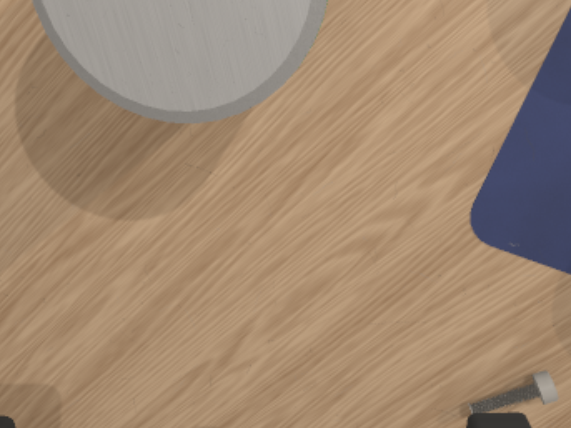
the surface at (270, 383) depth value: 332 millimeters
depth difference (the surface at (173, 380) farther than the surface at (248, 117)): 47 millimeters
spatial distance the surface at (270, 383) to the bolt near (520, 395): 122 millimeters
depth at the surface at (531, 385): 318 millimeters
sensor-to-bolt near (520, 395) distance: 316 millimeters
